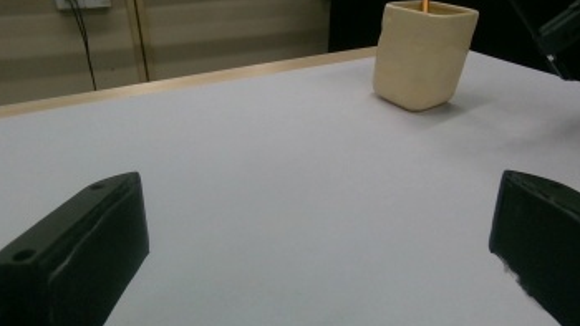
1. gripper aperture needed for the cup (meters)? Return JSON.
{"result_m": 0.097}
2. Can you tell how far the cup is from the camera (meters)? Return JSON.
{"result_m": 0.376}
